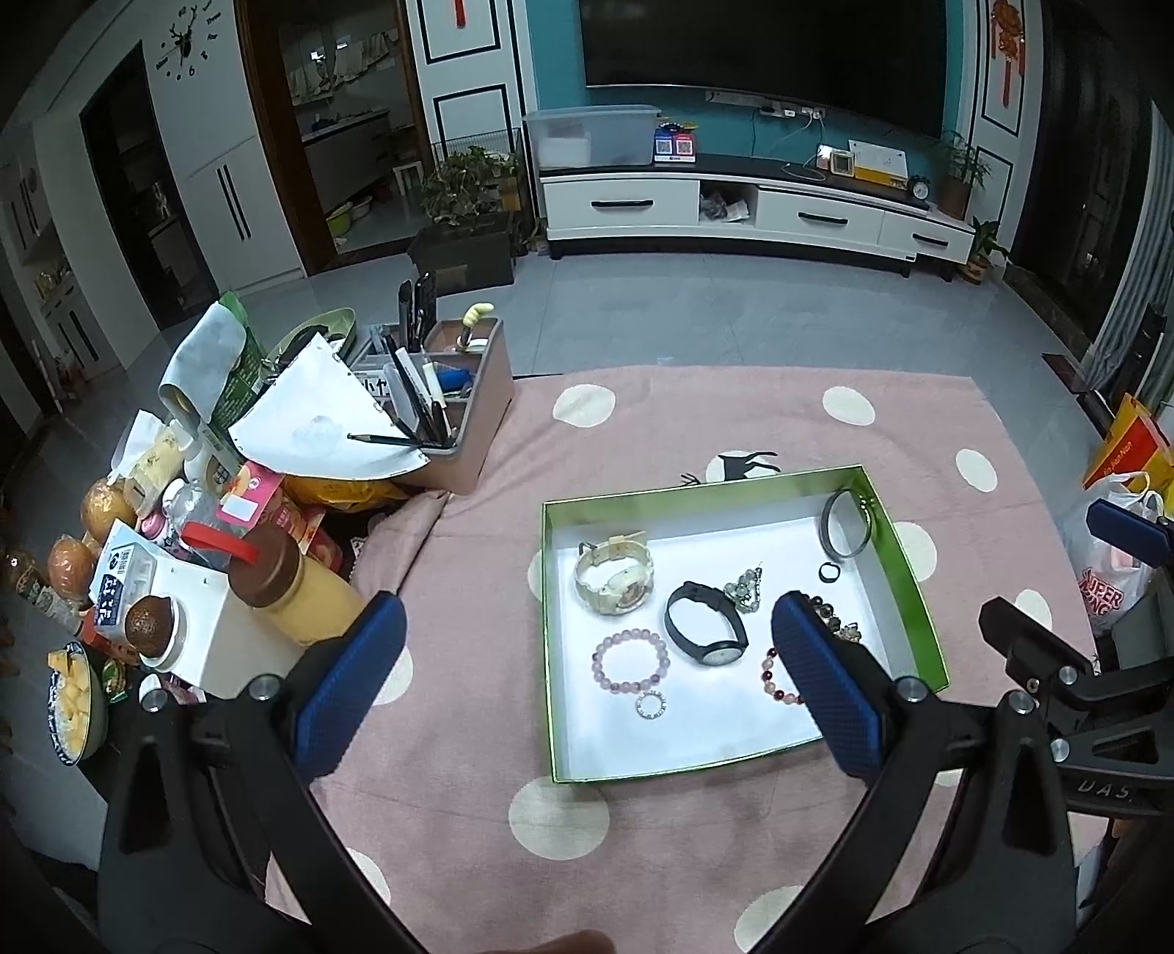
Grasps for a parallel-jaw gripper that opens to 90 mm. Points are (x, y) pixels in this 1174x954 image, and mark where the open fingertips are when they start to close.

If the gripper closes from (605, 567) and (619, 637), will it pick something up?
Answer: Yes

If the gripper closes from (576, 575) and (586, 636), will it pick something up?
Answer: No

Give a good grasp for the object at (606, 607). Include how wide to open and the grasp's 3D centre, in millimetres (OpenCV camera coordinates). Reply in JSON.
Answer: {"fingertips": [[619, 565], [623, 633]], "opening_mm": 60, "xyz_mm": [27, 106, 349]}

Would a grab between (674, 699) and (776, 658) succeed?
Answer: No

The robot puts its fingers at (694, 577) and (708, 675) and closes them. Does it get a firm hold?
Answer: Yes

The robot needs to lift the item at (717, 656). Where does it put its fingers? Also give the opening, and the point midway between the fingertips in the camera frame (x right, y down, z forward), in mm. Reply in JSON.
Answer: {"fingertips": [[694, 575], [713, 677]], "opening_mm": 90, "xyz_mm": [92, 125, 332]}

